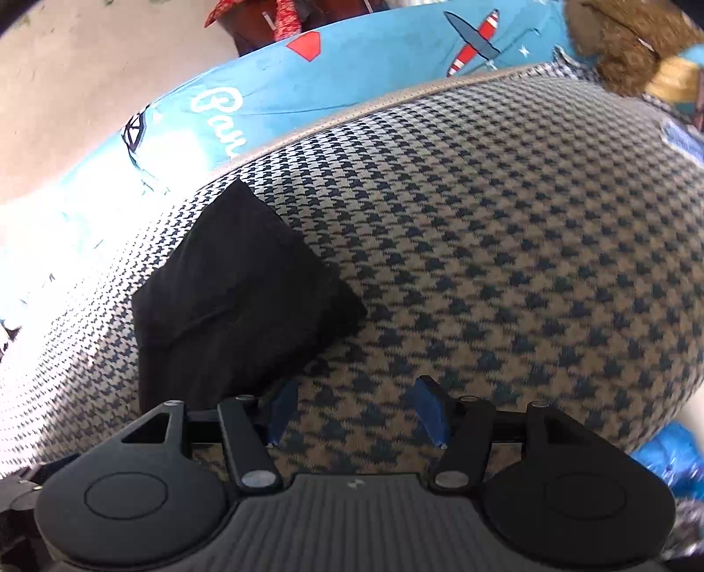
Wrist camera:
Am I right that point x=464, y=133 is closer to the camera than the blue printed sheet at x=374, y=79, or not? yes
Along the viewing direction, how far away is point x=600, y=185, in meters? Somewhere near 0.23 m.
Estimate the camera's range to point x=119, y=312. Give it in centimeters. Roughly 34 cm from the viewpoint.
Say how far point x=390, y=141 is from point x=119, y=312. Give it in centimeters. About 41 cm apart.
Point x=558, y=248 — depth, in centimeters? It's 21 cm away.
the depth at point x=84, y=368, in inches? 12 in from the camera.
